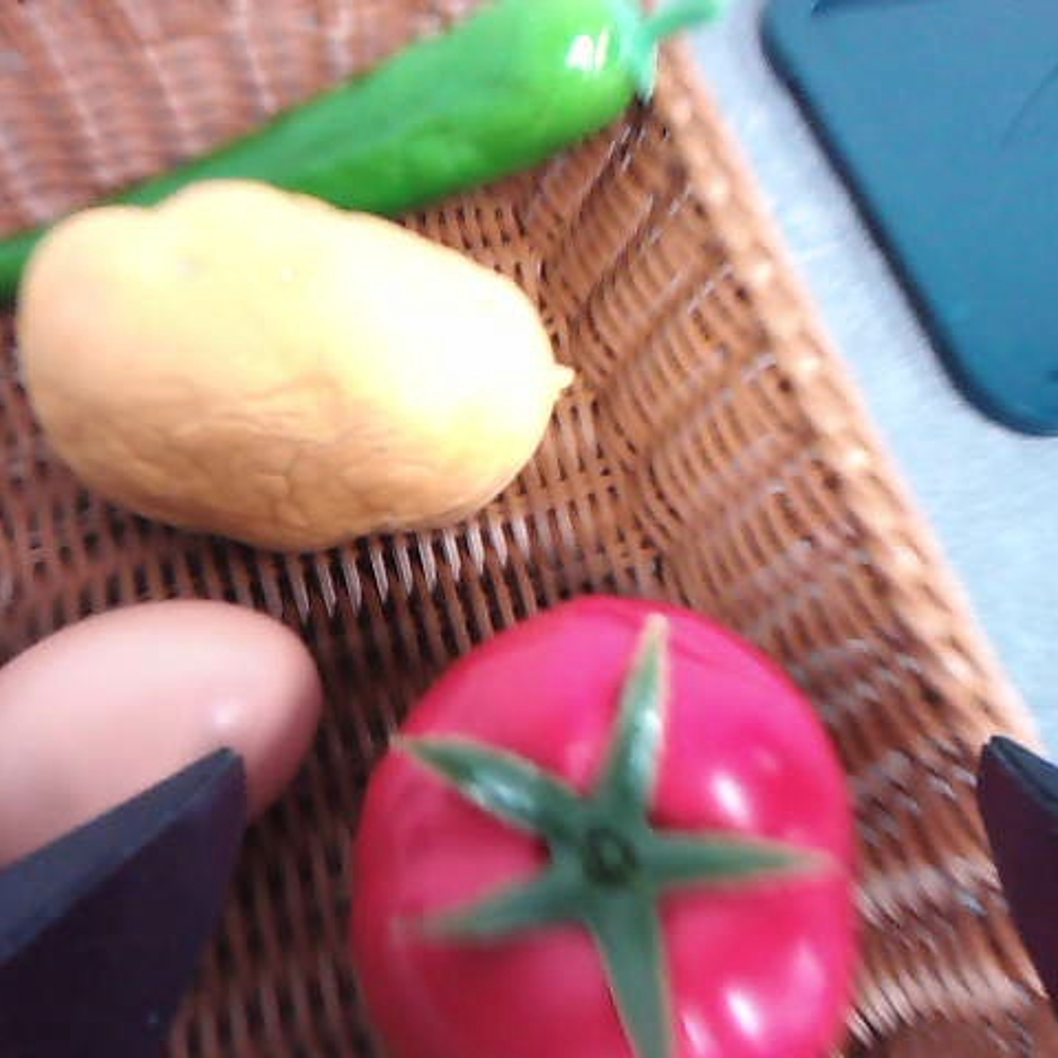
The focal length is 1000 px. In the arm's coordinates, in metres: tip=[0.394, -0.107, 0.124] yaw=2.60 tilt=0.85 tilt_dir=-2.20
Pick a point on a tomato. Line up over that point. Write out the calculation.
Tomato: pixel (613, 847)
Where the gripper would land: (613, 796)
Offset right in the image ≈ 0.001 m
Offset up in the image ≈ -0.007 m
Image right, in the arm's axes = (cos(yaw), sin(yaw)) = (cos(2.60), sin(2.60)) = (-0.857, 0.516)
Image up, in the arm's axes = (-sin(yaw), cos(yaw)) = (-0.516, -0.857)
Move = offset right × image right + offset up × image up = 0.001 × (-0.857, 0.516) + (-0.007) × (-0.516, -0.857) = (0.003, 0.007) m
Goal = tip + move = (0.394, -0.107) + (0.003, 0.007) = (0.397, -0.100) m
Length of the move = √(0.003² + 0.007²) = 0.008 m
Lined up already (within 0.02 m)? 0.008 < 0.02, so yes
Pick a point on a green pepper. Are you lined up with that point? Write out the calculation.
Green pepper: pixel (422, 113)
Where the gripper would land: (613, 796)
Offset right in the image ≈ -0.038 m
Offset up in the image ≈ 0.142 m
Image right, in the arm's axes = (cos(yaw), sin(yaw)) = (cos(2.60), sin(2.60)) = (-0.857, 0.516)
Image up, in the arm's axes = (-sin(yaw), cos(yaw)) = (-0.516, -0.857)
Move = offset right × image right + offset up × image up = -0.038 × (-0.857, 0.516) + 0.142 × (-0.516, -0.857) = (-0.041, -0.141) m
Goal = tip + move = (0.394, -0.107) + (-0.041, -0.141) = (0.353, -0.248) m
Length of the move = √((-0.041)² + (-0.141)²) = 0.147 m
Lined up (within 0.02 m)? 0.147 ≥ 0.02, so no
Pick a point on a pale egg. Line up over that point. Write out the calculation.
Pale egg: pixel (126, 719)
Where the gripper would land: (613, 796)
Offset right in the image ≈ -0.075 m
Offset up in the image ≈ 0.018 m
Image right, in the arm's axes = (cos(yaw), sin(yaw)) = (cos(2.60), sin(2.60)) = (-0.857, 0.516)
Image up, in the arm's axes = (-sin(yaw), cos(yaw)) = (-0.516, -0.857)
Move = offset right × image right + offset up × image up = -0.075 × (-0.857, 0.516) + 0.018 × (-0.516, -0.857) = (0.055, -0.054) m
Goal = tip + move = (0.394, -0.107) + (0.055, -0.054) = (0.449, -0.161) m
Length of the move = √(0.055² + (-0.054)²) = 0.077 m
Lined up already (within 0.02 m)? 0.077 ≥ 0.02, so no
